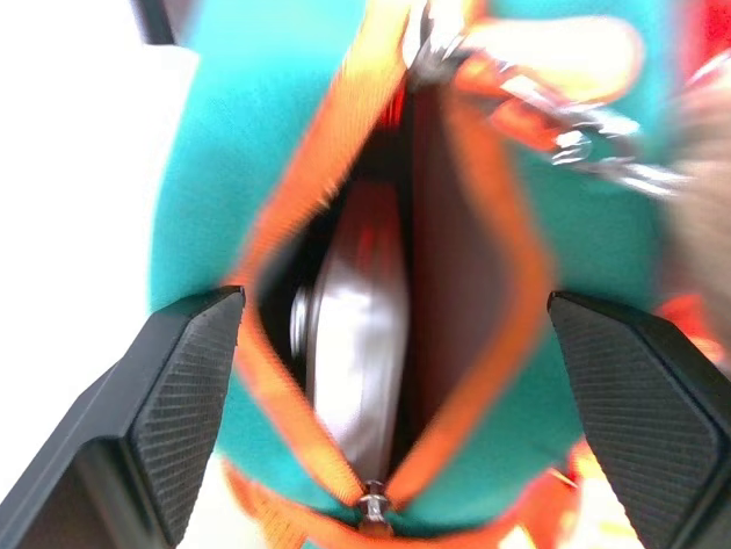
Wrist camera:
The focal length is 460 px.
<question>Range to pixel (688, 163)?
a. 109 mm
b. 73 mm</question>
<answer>b</answer>
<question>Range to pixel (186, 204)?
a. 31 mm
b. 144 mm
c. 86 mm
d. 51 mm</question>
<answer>c</answer>
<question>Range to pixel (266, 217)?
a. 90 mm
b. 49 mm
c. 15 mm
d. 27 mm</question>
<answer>a</answer>
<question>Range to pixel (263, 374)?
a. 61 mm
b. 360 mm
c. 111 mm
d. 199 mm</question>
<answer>c</answer>
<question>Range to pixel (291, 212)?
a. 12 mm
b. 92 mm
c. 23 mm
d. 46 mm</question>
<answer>b</answer>
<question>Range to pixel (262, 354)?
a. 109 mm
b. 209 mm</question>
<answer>a</answer>
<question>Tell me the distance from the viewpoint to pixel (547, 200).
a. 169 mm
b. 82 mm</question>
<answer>b</answer>
